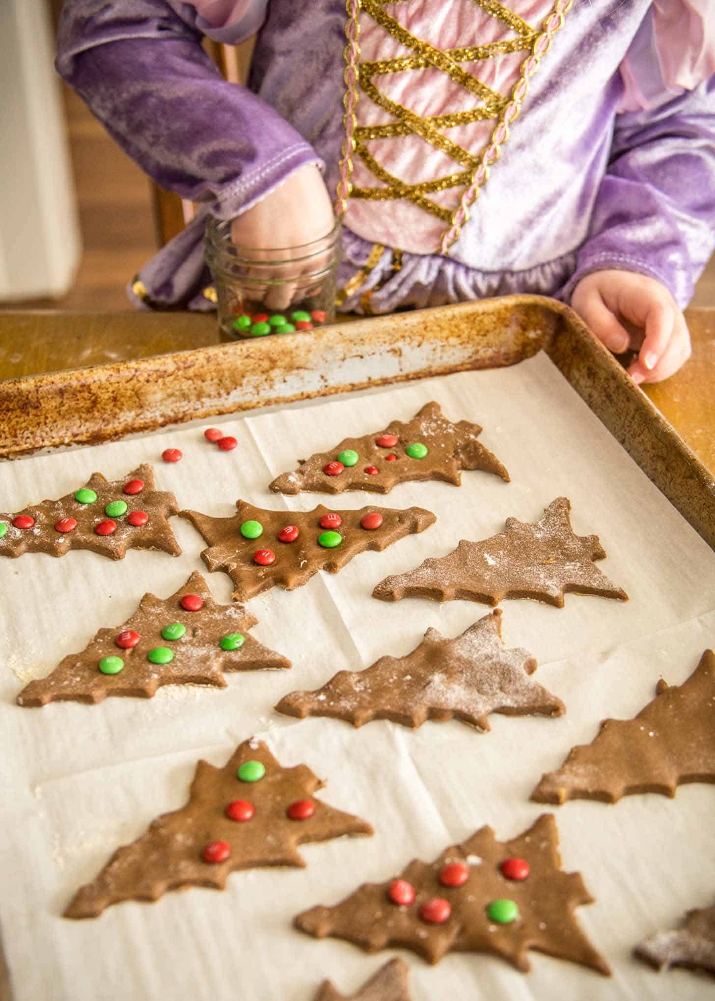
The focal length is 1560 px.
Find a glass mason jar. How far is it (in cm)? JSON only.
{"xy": [271, 283], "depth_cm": 74.5}
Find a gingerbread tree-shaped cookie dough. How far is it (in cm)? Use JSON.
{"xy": [470, 904], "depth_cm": 55.1}
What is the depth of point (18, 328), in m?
0.774
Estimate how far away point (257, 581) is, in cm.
65.0
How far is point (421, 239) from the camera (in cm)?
77.7
